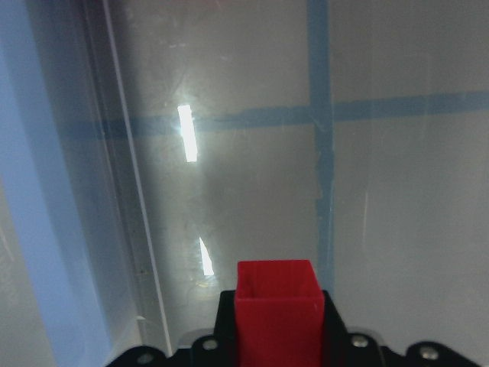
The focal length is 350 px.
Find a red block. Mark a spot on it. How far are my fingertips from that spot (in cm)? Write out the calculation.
Where the fingertips would meet: at (274, 312), depth ≈ 16.0 cm
Red block: at (296, 307), depth ≈ 12.2 cm
Forward = object depth − fingertip depth = 12.2 − 16.0 = -3.8 cm
Right of the fingertips ≈ 0.5 cm
Down from the fingertips ≈ -1.5 cm
Distance = √(forward² + right² + down²) = √((-3.8)² + 0.5² + (-1.5)²) = 4.1 cm
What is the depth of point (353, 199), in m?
0.196
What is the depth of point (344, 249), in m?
0.205
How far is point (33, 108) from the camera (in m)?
0.152
